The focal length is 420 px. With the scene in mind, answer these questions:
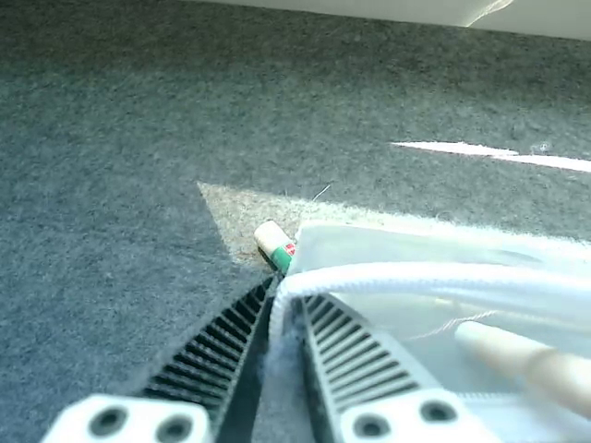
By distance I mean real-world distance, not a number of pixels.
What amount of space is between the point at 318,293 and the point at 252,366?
2.9cm

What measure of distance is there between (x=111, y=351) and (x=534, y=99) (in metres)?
0.397

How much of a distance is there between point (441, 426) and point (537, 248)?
0.270 m

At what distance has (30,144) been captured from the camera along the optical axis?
0.363 meters

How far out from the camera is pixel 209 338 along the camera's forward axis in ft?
0.338

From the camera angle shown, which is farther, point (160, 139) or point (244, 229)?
point (160, 139)

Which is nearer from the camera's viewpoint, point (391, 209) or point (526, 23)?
point (391, 209)

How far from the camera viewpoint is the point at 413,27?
16.80 inches

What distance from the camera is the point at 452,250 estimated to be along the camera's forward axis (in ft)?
0.973

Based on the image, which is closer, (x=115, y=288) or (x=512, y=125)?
(x=115, y=288)

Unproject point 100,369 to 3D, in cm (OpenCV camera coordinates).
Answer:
(-12.4, 9.5, 26.7)

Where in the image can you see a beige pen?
[531,365]

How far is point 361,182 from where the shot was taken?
13.15 inches

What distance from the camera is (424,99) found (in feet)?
1.236

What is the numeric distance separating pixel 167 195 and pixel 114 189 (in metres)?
0.044

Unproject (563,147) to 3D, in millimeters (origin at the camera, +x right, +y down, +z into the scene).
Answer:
(222, -60, 345)

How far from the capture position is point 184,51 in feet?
1.374

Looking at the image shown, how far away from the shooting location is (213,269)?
0.299 m
